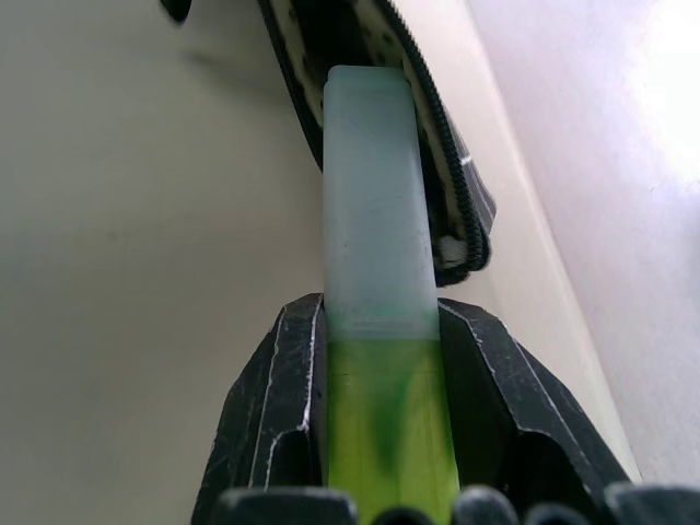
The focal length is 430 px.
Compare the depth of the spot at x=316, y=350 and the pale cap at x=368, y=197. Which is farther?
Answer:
pale cap at x=368, y=197
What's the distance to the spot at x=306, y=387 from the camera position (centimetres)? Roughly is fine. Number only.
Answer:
6
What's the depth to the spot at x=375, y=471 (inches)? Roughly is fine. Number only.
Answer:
3
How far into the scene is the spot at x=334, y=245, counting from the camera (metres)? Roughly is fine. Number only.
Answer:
0.09
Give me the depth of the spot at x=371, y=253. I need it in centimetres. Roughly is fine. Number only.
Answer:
9
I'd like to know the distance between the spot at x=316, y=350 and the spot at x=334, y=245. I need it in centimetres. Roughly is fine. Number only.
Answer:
3
